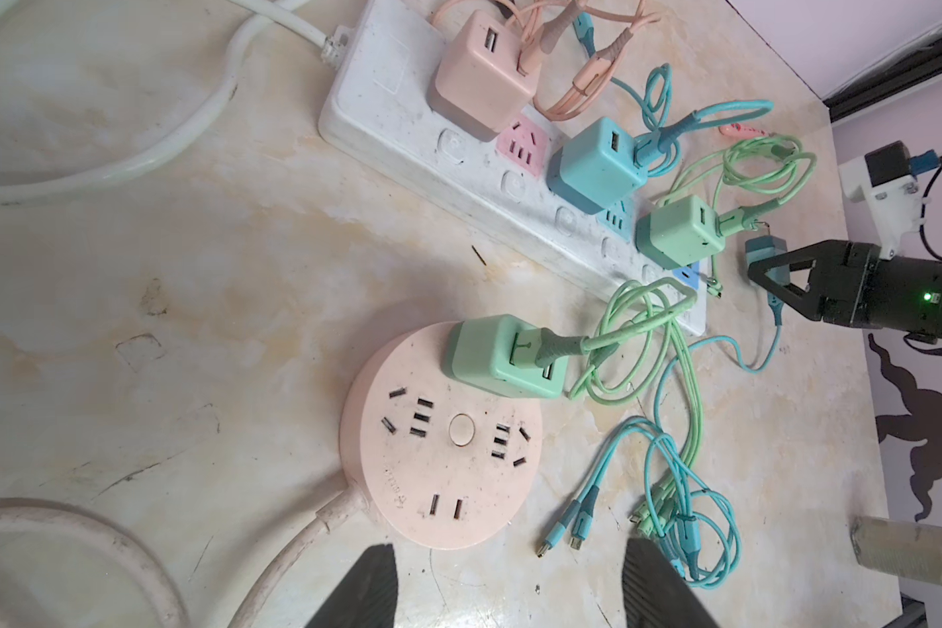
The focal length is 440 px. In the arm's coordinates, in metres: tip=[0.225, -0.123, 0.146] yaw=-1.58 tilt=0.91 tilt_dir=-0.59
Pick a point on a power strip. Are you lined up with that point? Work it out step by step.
Power strip: at (365, 97)
Where the gripper would land if it went straight down: (344, 506)
Gap right in the picture ≈ -0.011 m, ignoring height (the point only appears right of the landing spot because of the viewpoint)
Gap up in the picture ≈ 0.173 m
Picture right, in the arm's axes = (cos(yaw), sin(yaw)) = (cos(-1.58), sin(-1.58)) = (-0.009, -1.000)
Picture up, in the arm's axes = (-sin(yaw), cos(yaw)) = (1.000, -0.009)
Move = gap right × picture right + gap up × picture up = -0.011 × (-0.009, -1.000) + 0.173 × (1.000, -0.009) = (0.173, 0.009) m
Goal = tip + move = (0.225, -0.123) + (0.173, 0.009) = (0.398, -0.114) m
Distance to move = √(0.173² + 0.009²) = 0.173 m
Lined up (within 0.02 m)? 0.173 ≥ 0.02, so no
